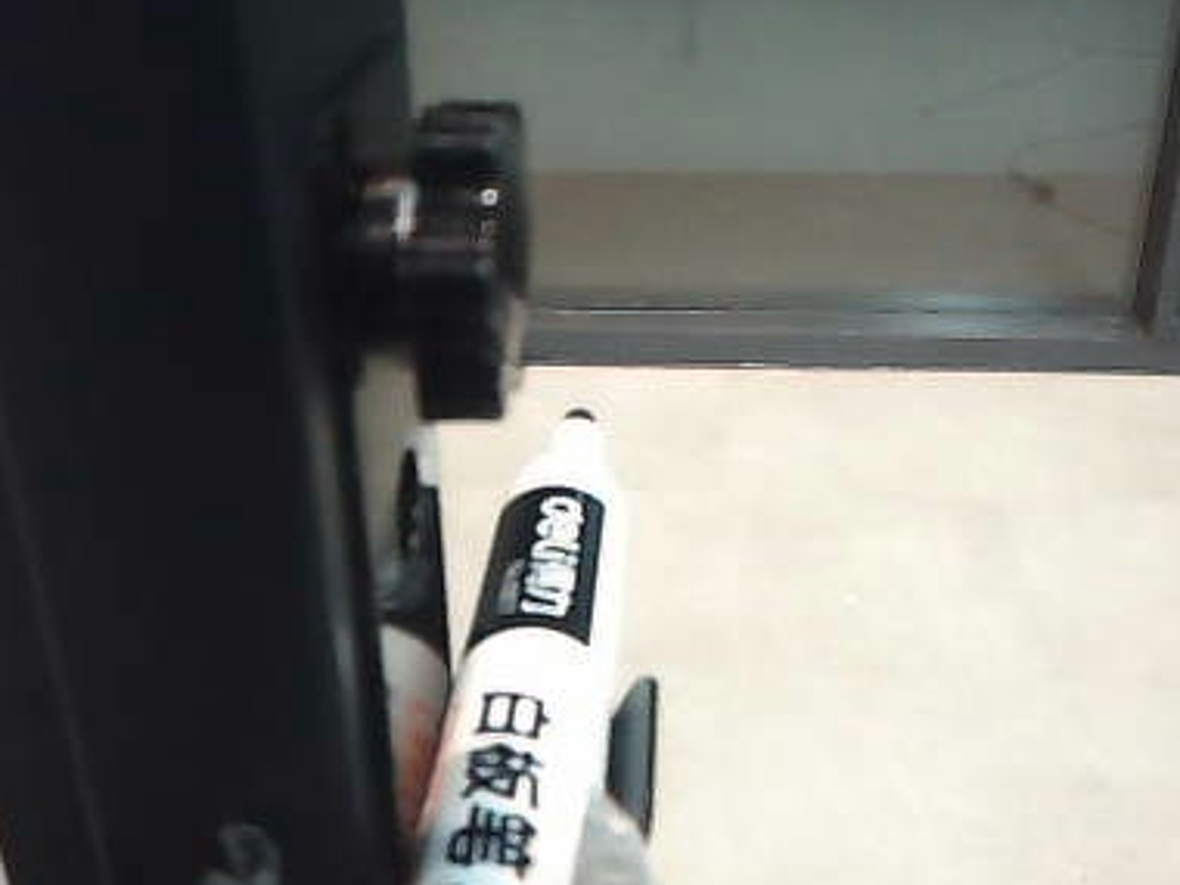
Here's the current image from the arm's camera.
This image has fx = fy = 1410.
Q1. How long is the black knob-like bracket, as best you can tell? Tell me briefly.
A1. Best guess, 0.8 in.

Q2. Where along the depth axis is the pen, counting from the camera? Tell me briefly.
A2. About 5.3 in from the camera.

